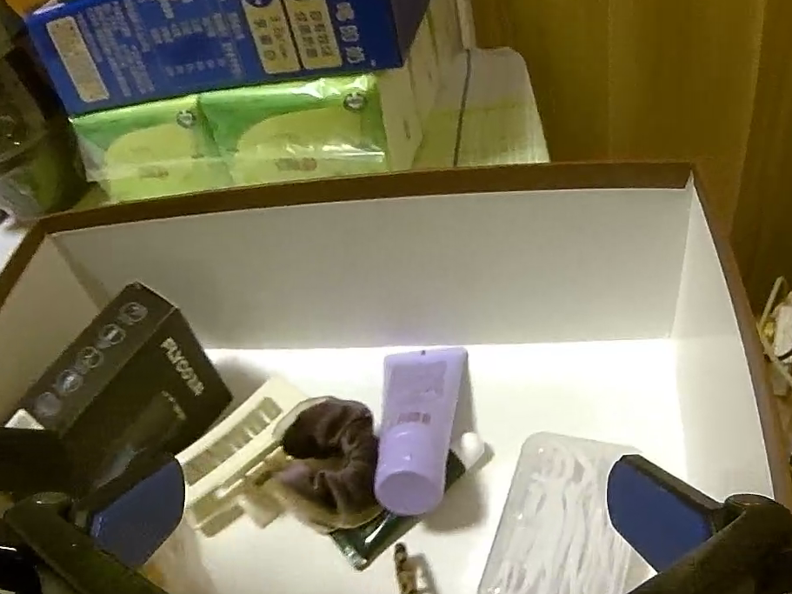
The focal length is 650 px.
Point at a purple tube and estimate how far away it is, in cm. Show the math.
Location: (420, 383)
Edge pixels: (381, 427), (452, 432)
Apparent size = √((452 − 381)² + (432 − 427)²) = 71 px
Actual size ≈ 3.1 cm
Distance from the camera = focal length × actual size ÷ apparent size = 650 × 3.1 ÷ 71 = 28.4 cm
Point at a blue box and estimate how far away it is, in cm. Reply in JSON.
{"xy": [337, 2], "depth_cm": 35.2}
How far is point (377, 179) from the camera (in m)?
0.278
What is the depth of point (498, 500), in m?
0.287
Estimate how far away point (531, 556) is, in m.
0.242
